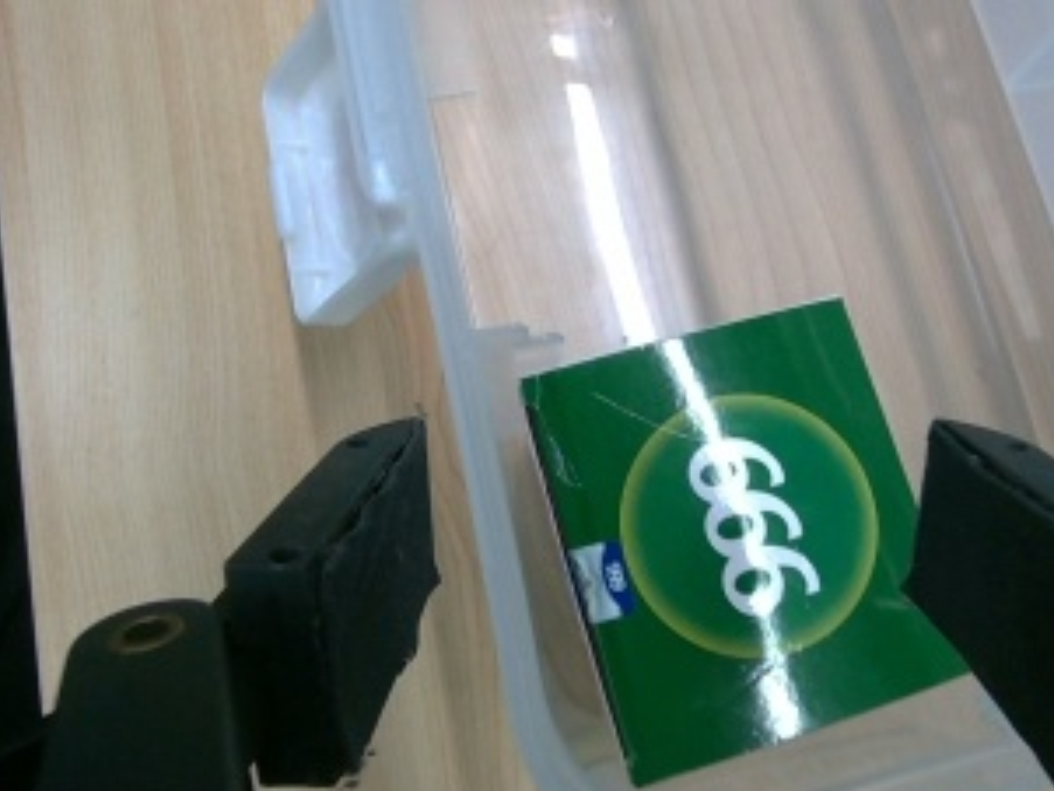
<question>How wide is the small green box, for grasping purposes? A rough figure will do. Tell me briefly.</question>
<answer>I'd put it at 0.07 m.</answer>
